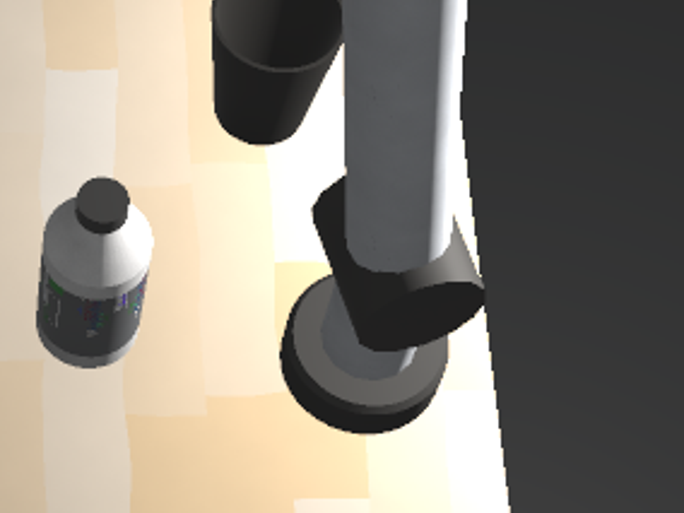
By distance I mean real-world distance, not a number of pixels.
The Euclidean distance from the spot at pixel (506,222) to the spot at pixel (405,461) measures 1.2 meters.
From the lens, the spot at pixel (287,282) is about 1.5 meters away.
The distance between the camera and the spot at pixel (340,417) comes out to 1.4 meters.
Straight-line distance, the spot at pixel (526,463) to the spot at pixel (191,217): 1.0 meters.
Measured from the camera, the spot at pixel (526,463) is 2.5 meters away.
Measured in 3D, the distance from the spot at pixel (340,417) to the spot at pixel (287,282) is 0.1 meters.
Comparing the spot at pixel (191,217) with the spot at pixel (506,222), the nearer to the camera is the spot at pixel (191,217).
